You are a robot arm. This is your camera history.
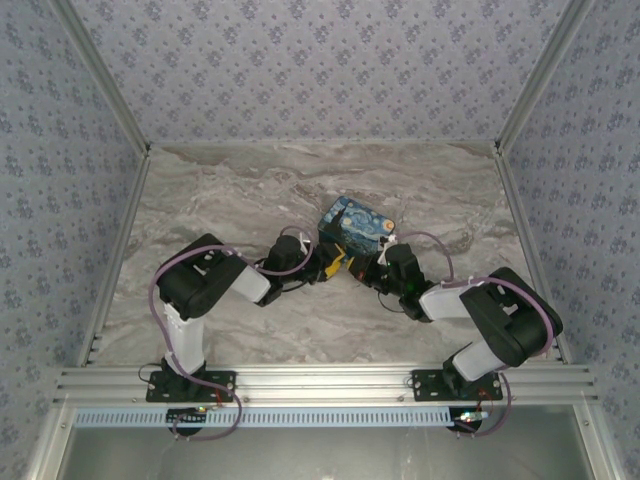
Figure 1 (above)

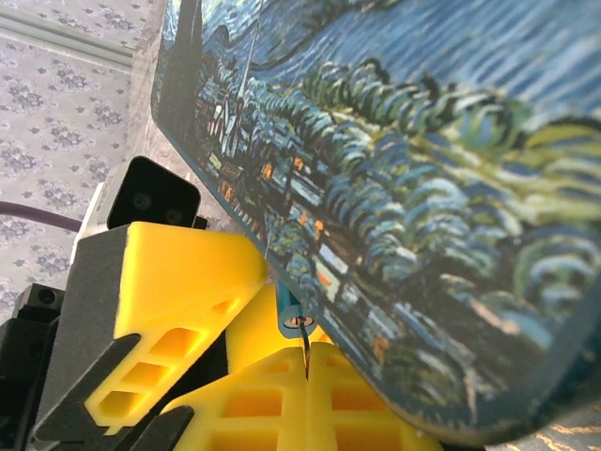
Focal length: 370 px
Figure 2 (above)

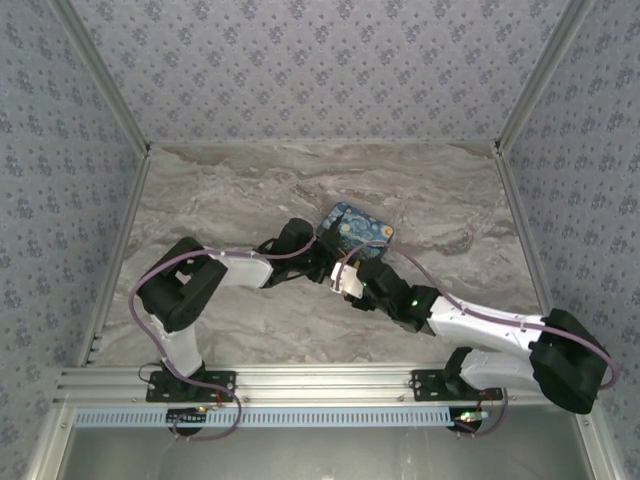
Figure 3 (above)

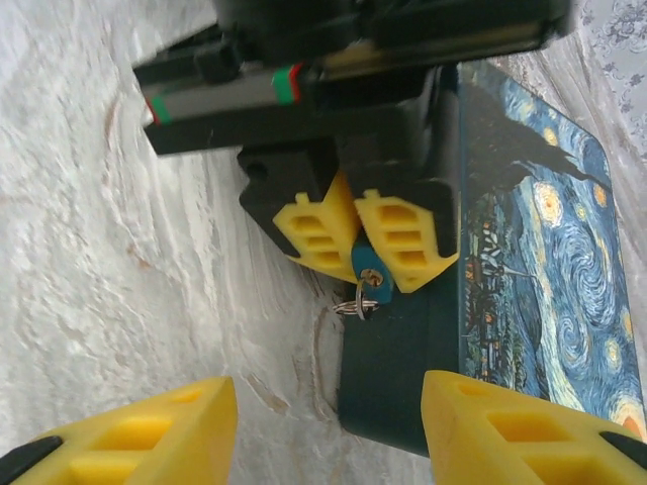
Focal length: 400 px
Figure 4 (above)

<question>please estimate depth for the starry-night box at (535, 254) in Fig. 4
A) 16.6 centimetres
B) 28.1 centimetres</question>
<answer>A) 16.6 centimetres</answer>
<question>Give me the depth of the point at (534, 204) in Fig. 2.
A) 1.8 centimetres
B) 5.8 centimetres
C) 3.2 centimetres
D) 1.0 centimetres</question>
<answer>C) 3.2 centimetres</answer>
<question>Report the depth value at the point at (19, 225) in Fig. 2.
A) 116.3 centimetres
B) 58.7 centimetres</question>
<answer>B) 58.7 centimetres</answer>
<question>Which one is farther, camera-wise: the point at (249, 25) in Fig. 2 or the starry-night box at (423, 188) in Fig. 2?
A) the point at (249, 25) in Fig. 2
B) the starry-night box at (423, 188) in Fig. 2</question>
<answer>A) the point at (249, 25) in Fig. 2</answer>
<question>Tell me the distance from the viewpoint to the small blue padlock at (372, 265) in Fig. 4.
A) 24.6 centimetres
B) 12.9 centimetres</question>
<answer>B) 12.9 centimetres</answer>
